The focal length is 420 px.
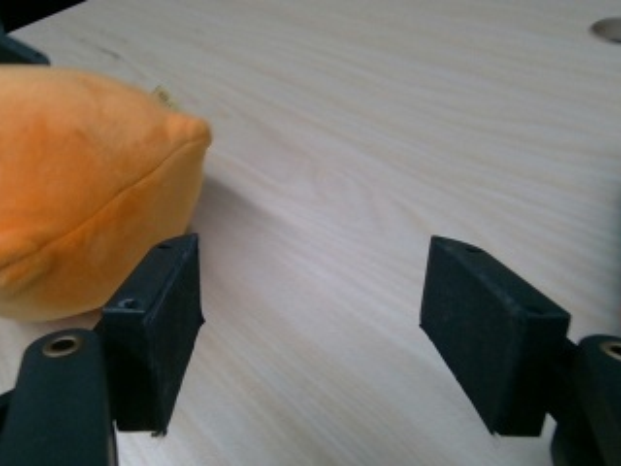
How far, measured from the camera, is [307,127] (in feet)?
0.952

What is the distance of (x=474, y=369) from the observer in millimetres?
84

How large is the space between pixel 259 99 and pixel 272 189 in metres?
0.102

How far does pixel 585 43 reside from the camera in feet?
1.099

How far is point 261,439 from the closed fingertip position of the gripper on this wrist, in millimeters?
86

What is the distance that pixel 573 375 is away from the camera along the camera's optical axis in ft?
0.219

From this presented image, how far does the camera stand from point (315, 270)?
0.209 meters

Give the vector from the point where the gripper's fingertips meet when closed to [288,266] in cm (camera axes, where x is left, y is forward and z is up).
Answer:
(1.0, 9.8, -1.0)

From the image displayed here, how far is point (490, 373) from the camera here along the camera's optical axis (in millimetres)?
79

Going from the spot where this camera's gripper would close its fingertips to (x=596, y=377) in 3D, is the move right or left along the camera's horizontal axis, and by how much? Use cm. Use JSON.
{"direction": "right", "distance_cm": 4.1}

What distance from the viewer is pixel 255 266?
8.35 inches

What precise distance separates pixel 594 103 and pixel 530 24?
12.0cm

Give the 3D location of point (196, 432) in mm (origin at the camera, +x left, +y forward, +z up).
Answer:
(44, 160, -77)

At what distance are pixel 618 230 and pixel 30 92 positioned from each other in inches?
10.41

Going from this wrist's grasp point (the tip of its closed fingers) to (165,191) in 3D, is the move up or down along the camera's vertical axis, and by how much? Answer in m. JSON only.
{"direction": "up", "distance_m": 0.024}

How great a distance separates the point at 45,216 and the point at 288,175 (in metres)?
0.144

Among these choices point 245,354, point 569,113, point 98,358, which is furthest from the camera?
point 569,113

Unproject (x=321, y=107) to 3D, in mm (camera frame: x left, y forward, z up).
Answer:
(-7, 305, 90)

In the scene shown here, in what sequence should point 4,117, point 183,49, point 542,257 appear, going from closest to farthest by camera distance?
1. point 4,117
2. point 542,257
3. point 183,49

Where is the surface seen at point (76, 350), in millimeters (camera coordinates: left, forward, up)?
(35, 61, -18)

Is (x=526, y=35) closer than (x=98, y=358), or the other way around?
(x=98, y=358)

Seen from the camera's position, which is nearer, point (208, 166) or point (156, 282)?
point (156, 282)

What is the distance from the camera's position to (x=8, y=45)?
186 mm

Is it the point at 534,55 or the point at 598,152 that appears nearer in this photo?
the point at 598,152

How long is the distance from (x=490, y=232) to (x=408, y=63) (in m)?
0.178

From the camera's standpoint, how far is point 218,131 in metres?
0.295

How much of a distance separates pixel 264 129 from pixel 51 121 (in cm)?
16.2
